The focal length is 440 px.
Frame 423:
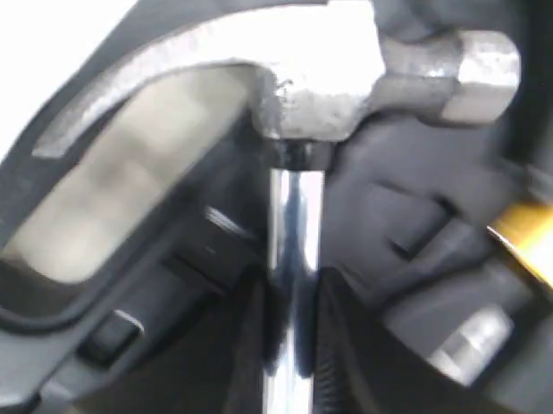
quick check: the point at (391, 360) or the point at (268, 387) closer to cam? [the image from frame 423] the point at (391, 360)
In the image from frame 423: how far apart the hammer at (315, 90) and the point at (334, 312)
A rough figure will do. 5 centimetres
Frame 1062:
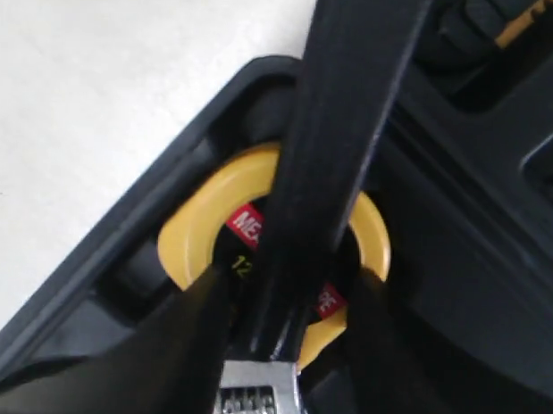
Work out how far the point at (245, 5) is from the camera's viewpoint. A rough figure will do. 12 centimetres
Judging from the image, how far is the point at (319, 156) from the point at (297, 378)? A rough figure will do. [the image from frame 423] 5 centimetres
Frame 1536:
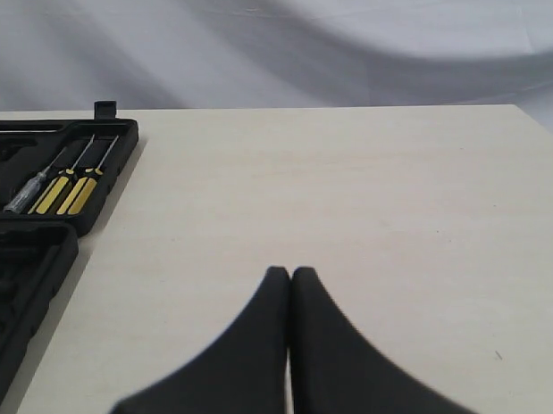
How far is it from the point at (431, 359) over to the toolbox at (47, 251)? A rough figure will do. 30 centimetres
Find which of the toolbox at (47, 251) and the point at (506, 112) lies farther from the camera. the point at (506, 112)
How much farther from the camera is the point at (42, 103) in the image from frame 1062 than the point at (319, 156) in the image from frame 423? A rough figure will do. 3 centimetres
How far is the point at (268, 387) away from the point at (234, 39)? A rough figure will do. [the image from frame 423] 8 centimetres
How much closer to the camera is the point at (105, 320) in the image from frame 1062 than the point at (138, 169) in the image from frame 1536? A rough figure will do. 40 centimetres
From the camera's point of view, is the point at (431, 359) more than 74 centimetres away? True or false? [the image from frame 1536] false
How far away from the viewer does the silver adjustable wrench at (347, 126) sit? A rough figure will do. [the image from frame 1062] 9 centimetres
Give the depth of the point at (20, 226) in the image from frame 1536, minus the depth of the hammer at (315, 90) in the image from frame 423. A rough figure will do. 28 centimetres
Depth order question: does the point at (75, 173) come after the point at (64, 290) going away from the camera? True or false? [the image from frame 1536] true
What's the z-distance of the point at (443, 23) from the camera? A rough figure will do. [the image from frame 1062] 10 centimetres
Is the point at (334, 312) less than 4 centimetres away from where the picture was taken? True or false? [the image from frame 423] false
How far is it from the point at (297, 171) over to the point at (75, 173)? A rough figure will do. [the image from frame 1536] 24 centimetres
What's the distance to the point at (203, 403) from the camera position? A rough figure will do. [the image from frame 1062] 9 centimetres
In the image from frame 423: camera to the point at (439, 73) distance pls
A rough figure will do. 9 centimetres
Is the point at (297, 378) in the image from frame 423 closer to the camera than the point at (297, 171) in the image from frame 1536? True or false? true
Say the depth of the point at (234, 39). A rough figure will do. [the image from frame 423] 9 centimetres
